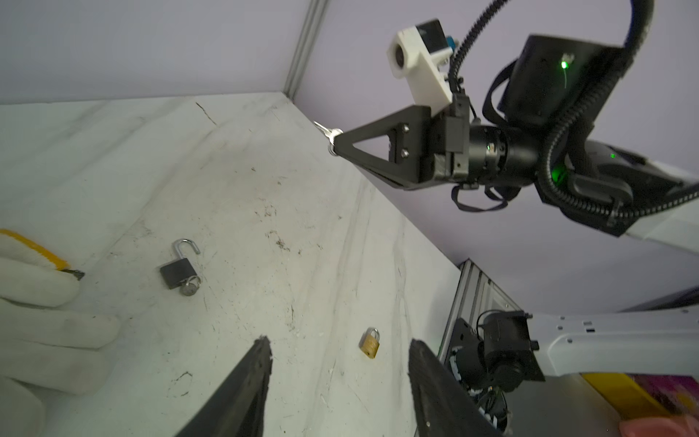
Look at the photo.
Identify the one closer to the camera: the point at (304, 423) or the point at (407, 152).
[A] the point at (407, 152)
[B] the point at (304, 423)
A
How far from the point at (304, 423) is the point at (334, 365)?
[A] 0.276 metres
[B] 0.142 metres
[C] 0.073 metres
C
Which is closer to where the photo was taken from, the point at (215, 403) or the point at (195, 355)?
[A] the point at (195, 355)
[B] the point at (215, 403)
B
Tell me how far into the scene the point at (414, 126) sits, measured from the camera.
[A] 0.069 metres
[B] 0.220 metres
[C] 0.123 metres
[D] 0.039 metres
B
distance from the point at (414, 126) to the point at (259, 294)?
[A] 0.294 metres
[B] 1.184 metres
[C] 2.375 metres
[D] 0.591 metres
A
